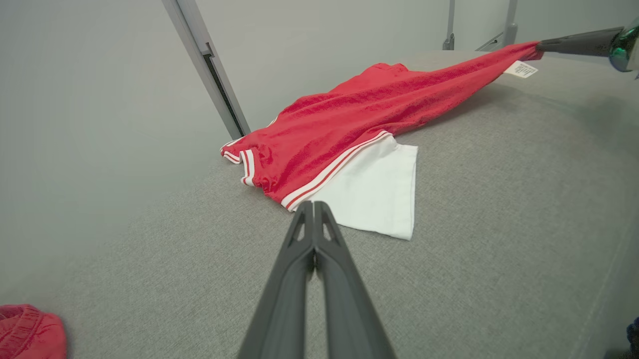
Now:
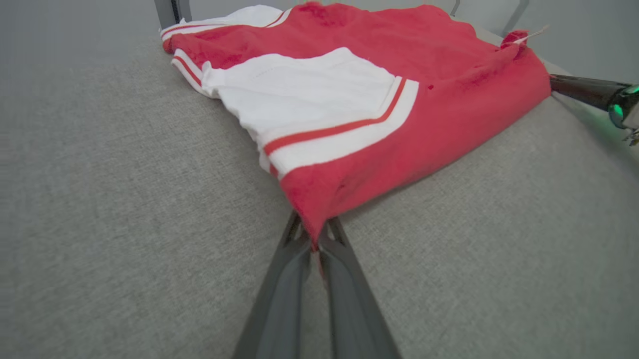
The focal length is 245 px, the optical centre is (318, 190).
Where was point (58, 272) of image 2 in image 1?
[231, 260]
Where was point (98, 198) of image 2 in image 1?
[237, 232]
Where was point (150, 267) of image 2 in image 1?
[262, 251]
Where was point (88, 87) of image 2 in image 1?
[217, 189]
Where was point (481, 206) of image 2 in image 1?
[427, 190]
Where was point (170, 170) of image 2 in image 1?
[261, 215]
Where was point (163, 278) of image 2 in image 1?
[267, 254]
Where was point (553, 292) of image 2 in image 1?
[479, 227]
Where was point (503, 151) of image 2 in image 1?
[453, 149]
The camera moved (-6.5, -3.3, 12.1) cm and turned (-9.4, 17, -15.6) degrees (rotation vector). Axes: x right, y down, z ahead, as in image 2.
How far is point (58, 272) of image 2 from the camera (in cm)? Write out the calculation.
In image 1: (231, 260)
Lens distortion: too large to triangulate
Depth by eye ≈ 8.4 cm
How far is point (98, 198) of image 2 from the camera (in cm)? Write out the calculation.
In image 1: (237, 232)
Lens distortion: too large to triangulate
Depth by eye ≈ 10.4 cm
